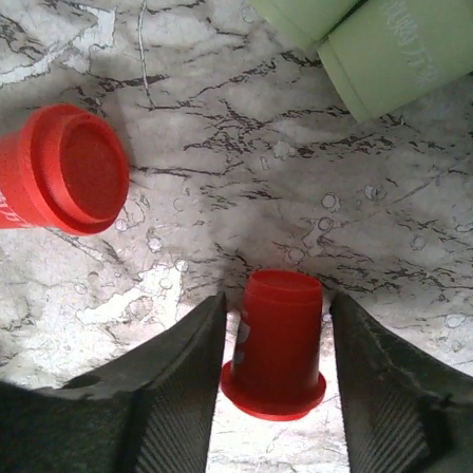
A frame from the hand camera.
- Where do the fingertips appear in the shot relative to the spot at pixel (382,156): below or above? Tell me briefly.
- The fingertips appear below the spot at pixel (382,156) in the shot.
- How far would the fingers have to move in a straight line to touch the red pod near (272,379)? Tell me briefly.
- My estimate: 3.0 centimeters.
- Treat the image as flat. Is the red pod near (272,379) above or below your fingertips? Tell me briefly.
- In the image, the red pod near (272,379) is below the fingertips.
